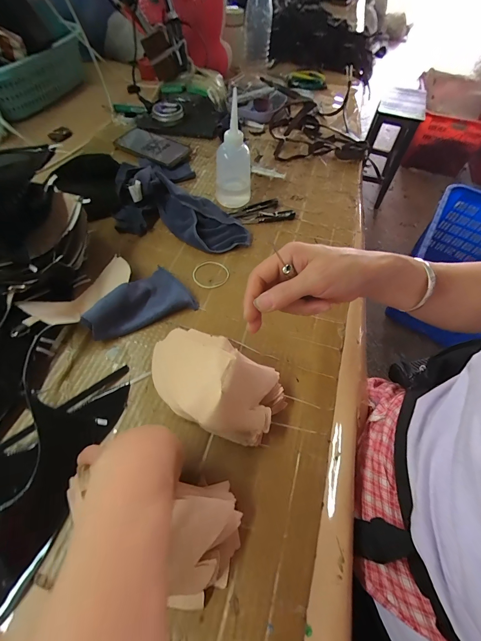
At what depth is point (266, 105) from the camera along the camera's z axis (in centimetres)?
67.8

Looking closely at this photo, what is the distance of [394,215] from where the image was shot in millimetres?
1758

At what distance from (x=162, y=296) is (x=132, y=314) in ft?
0.162

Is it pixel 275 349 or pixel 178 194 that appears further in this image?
pixel 178 194

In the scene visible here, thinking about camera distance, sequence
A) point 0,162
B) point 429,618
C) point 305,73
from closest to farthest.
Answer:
point 429,618 → point 0,162 → point 305,73

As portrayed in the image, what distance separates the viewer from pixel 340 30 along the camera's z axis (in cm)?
85.6

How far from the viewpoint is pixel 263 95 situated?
660mm

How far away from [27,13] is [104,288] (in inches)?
29.44

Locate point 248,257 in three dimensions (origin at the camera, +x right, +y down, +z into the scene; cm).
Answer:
(1.4, -10.6, 47.3)

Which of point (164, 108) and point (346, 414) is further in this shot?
point (164, 108)

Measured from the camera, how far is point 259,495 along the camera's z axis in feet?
0.990

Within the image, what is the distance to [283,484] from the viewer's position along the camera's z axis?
1.004ft

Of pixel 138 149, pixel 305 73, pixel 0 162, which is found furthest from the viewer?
pixel 305 73

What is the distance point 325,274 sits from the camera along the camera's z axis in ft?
0.790

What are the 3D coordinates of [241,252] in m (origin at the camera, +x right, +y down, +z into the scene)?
(0.001, -0.115, 0.476)

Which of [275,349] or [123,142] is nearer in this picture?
[275,349]

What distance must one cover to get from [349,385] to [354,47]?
111.5 cm

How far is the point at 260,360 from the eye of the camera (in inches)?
14.91

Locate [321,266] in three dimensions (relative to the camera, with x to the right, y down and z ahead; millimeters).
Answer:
(70, -47, 243)

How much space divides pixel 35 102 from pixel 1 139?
165 mm

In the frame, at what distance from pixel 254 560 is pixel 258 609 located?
3.3 centimetres

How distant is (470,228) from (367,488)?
161.8cm

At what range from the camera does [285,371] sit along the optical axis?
369 millimetres
